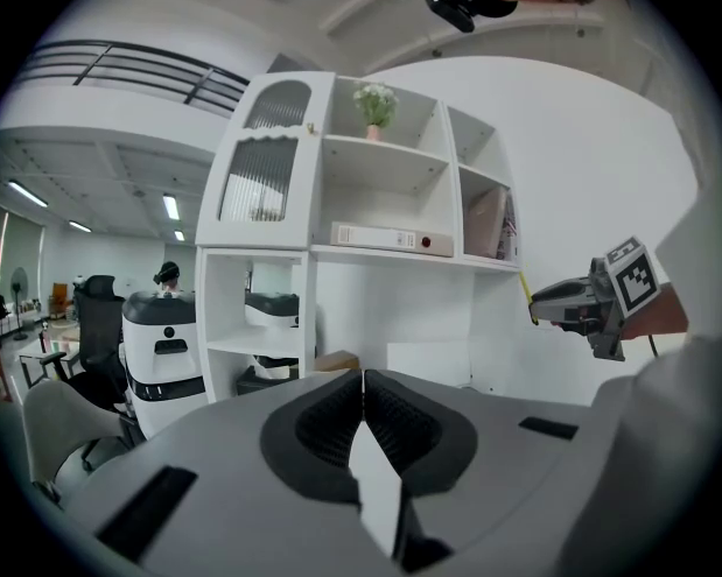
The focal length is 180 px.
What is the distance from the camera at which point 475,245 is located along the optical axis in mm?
533

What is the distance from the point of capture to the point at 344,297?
1.356 metres

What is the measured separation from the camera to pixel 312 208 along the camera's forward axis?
392mm

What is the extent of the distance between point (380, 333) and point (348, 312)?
319mm

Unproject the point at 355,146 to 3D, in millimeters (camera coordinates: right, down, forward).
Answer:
(-16, -403, 415)

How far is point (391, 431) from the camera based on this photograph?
7.8 centimetres

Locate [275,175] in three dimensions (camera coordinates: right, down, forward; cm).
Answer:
(-21.1, -28.0, 36.5)

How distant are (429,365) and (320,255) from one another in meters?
0.618

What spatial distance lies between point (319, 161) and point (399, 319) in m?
0.919

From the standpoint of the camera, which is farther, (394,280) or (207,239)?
(394,280)

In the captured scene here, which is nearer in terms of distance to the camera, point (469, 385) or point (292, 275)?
point (469, 385)

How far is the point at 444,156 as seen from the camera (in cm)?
45.3

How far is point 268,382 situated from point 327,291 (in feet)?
3.451

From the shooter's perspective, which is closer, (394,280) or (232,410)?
(232,410)

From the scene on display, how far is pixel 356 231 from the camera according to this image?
0.403 meters

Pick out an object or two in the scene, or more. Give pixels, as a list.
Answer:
- small plant (374, 105)

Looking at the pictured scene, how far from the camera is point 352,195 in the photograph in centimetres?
63.8

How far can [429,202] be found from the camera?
575mm
